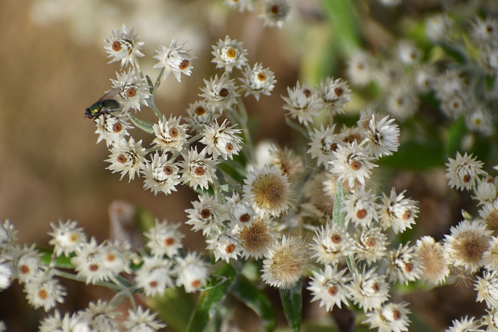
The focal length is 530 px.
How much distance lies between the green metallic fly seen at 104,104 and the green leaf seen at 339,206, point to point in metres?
0.056 metres
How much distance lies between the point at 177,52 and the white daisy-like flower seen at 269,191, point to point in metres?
0.037 metres
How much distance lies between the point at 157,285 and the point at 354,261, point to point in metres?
0.042 metres
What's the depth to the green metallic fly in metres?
0.117 metres
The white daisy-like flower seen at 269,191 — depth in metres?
0.116 metres
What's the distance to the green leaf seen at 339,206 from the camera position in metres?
0.118 metres
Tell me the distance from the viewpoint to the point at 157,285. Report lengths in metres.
0.108 metres
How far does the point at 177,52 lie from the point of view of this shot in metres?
0.119 metres
